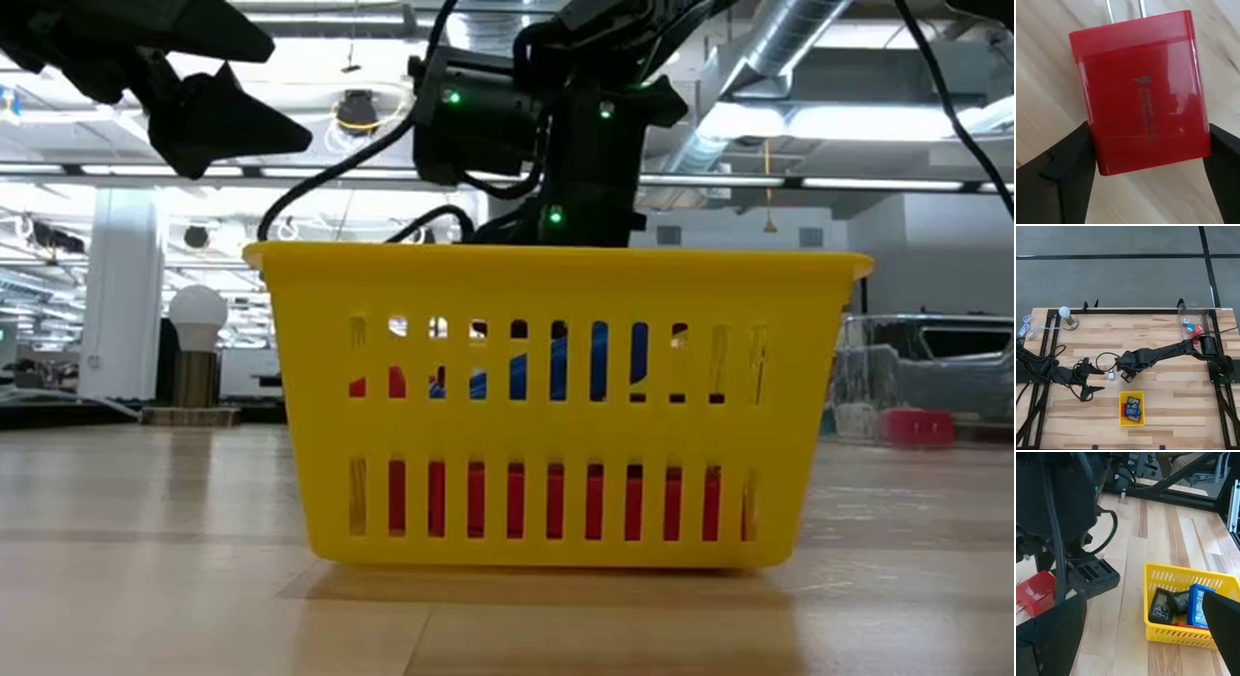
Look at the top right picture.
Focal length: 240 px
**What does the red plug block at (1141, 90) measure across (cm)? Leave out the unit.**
4

